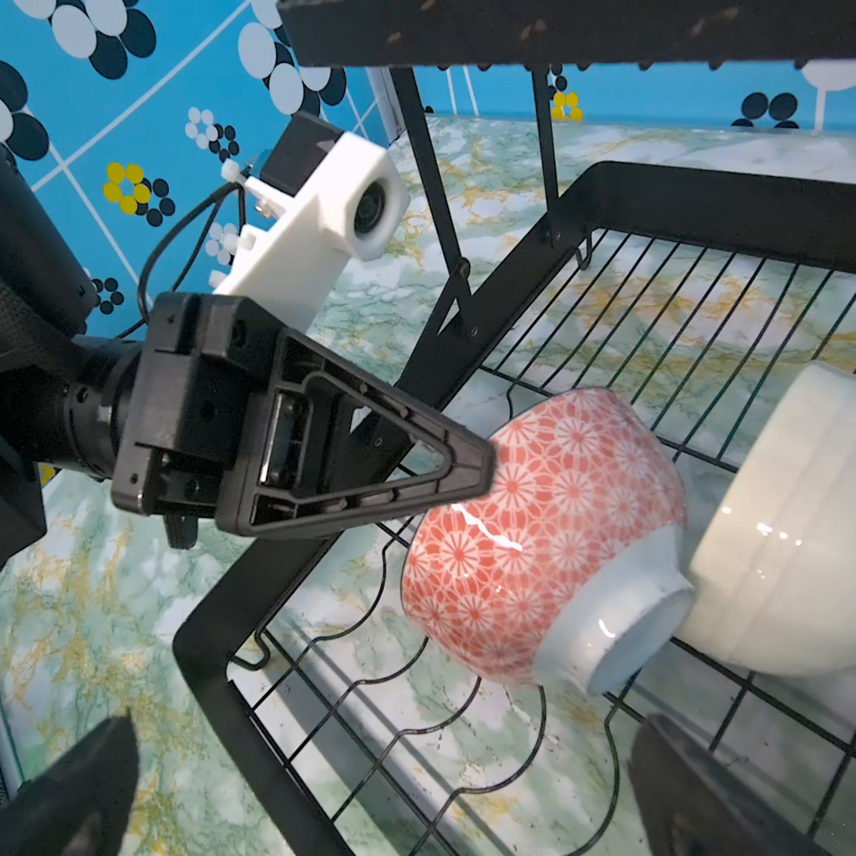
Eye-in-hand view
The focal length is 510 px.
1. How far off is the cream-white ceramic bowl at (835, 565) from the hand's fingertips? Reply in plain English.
The separation between the fingertips and the cream-white ceramic bowl at (835, 565) measures 16.2 centimeters.
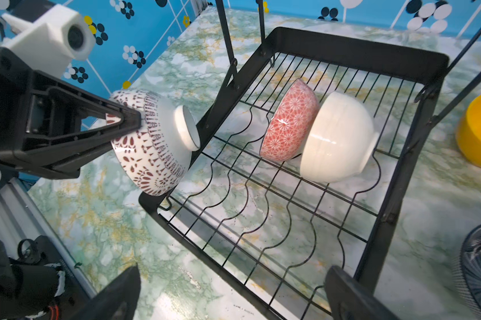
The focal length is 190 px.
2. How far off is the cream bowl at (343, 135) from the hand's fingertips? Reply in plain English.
The separation between the fingertips and the cream bowl at (343, 135) measures 19.4 centimeters.
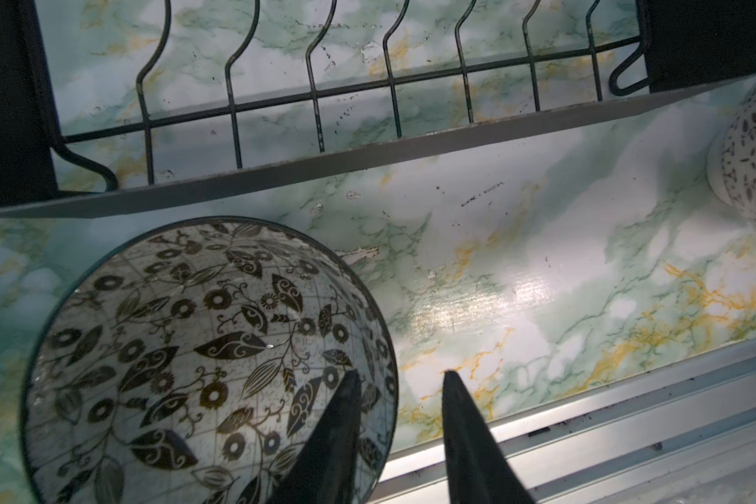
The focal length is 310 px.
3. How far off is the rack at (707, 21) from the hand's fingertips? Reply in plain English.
The separation between the fingertips and the rack at (707, 21) measures 19.0 centimeters.
